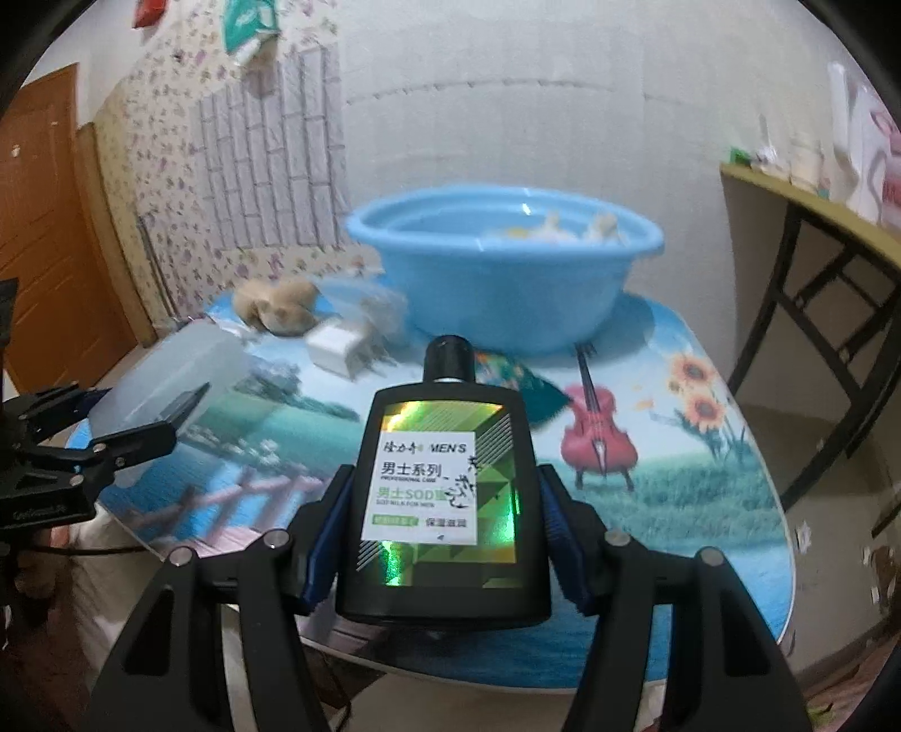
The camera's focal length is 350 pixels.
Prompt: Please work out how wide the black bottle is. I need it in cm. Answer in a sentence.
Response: I'd estimate 5.7 centimetres.

